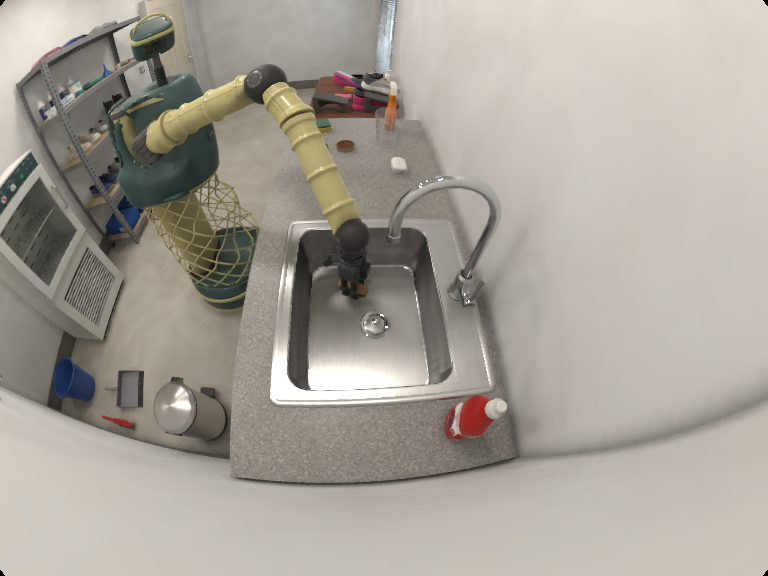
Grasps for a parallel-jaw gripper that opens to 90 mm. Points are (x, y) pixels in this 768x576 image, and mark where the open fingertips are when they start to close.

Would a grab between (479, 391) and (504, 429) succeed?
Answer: Yes

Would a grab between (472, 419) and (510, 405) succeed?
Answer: Yes

